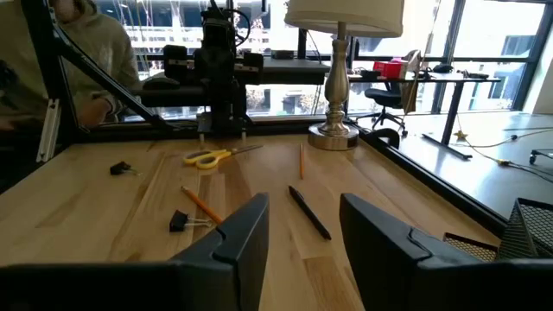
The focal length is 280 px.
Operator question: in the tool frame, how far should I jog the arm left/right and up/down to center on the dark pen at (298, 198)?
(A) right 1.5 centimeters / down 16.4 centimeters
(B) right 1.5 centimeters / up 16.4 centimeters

A

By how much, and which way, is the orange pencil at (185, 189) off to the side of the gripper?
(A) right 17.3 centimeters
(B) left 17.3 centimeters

B

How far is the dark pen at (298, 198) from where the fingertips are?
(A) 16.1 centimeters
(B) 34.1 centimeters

B

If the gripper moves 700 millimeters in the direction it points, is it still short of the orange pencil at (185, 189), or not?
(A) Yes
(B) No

B

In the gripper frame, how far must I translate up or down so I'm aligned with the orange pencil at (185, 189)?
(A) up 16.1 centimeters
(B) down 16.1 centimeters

B

